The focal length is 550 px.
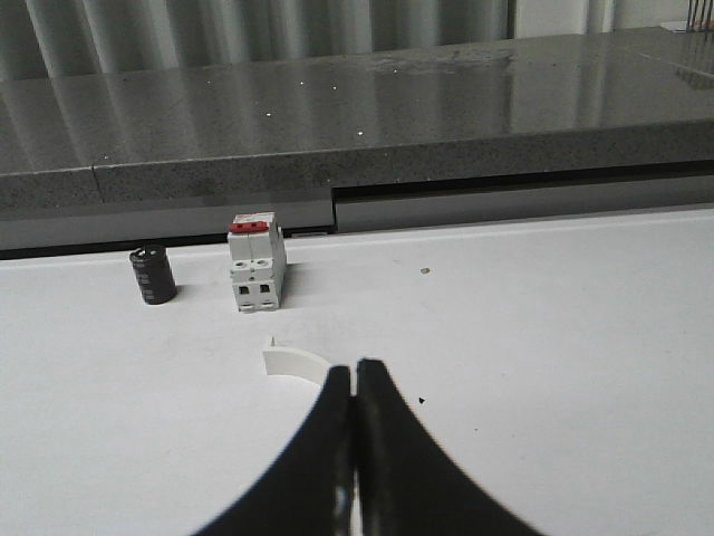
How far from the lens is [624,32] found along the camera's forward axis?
999mm

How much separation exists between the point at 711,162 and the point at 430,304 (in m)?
0.347

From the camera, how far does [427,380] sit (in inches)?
14.99

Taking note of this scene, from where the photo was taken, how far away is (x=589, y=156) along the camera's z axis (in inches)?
21.26

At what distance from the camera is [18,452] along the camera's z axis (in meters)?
0.354

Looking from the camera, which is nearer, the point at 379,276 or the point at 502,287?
the point at 502,287

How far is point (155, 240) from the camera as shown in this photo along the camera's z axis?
0.600 m

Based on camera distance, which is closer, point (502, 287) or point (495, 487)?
point (495, 487)

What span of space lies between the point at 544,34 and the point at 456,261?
2.326 ft

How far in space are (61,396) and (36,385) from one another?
3.1 cm

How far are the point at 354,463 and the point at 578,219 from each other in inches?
21.38

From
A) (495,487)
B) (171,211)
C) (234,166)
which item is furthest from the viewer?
(171,211)

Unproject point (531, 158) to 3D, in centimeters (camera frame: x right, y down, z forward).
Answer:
(17.5, -9.5, 54.1)

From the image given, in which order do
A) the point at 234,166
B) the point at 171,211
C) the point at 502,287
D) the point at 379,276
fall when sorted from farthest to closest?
the point at 171,211 → the point at 234,166 → the point at 379,276 → the point at 502,287

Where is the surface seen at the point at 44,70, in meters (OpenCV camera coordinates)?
(-0.579, -0.344, 1.038)

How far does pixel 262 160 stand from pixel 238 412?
263 mm

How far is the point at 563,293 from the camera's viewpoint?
46.0 cm

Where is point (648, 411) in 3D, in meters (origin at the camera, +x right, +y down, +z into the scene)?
(0.181, 0.096, 0.339)

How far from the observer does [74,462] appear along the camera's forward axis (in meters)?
0.342

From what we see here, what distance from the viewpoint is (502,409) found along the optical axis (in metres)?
0.350

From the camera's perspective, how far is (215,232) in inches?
23.44

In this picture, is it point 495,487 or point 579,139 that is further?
point 579,139

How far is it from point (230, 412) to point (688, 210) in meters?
0.496
